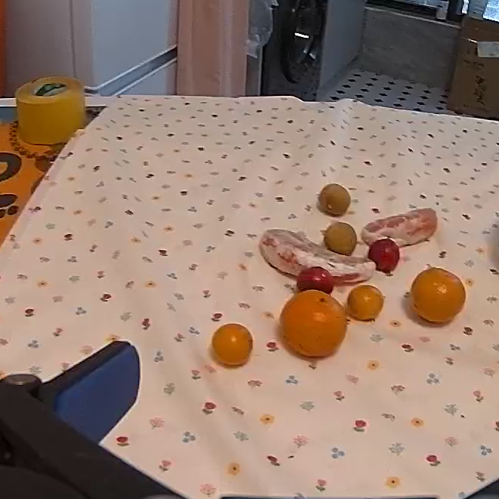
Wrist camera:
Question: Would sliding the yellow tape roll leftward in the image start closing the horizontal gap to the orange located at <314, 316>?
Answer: no

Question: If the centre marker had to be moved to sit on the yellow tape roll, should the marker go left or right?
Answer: left

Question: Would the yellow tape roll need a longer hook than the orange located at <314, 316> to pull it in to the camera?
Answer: yes

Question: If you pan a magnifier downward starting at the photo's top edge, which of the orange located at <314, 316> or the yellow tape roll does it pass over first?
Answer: the yellow tape roll

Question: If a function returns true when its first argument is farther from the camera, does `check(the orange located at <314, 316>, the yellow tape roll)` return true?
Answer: no

